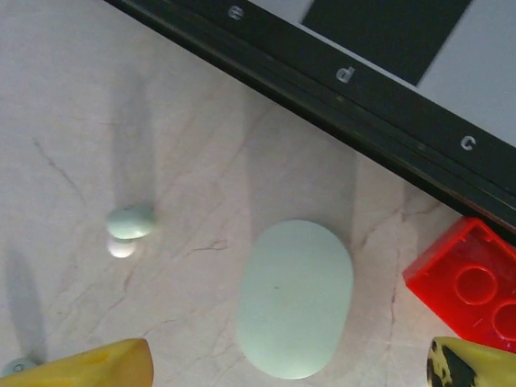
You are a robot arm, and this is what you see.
| the pale green pebble at [131, 221] tip-to-tip length | 2 centimetres |
